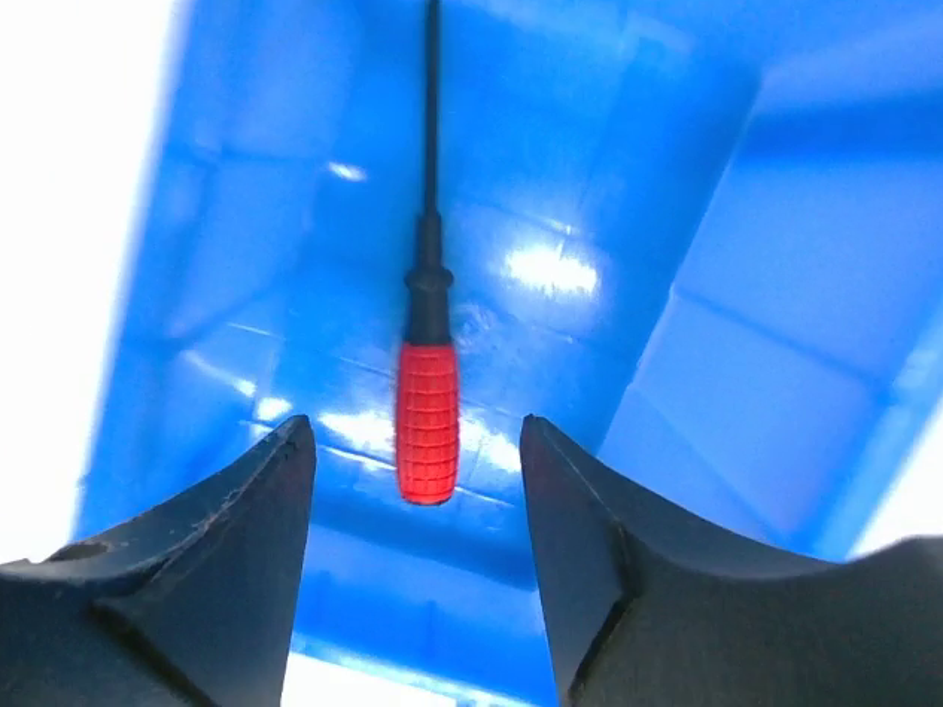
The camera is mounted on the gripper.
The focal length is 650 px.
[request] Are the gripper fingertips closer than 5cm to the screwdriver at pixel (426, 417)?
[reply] No
